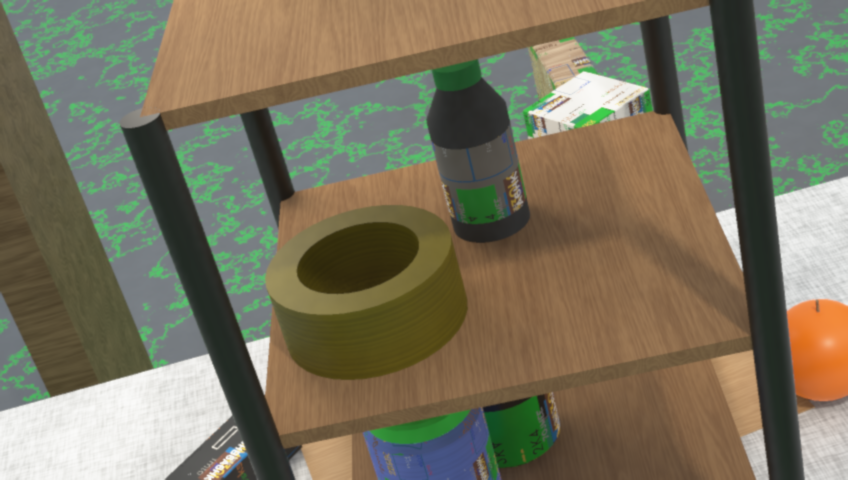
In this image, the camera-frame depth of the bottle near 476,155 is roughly 85.9 centimeters.
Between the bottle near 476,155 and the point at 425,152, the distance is 254.5 centimeters.
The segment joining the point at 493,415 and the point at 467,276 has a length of 15.9 centimeters.
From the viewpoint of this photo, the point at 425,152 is 339.9 centimeters away.
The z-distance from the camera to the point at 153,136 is 66.3 centimeters.
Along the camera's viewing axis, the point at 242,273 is 310.9 centimeters out.
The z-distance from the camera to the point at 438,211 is 94.2 centimeters.
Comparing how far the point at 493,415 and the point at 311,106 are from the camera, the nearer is the point at 493,415.
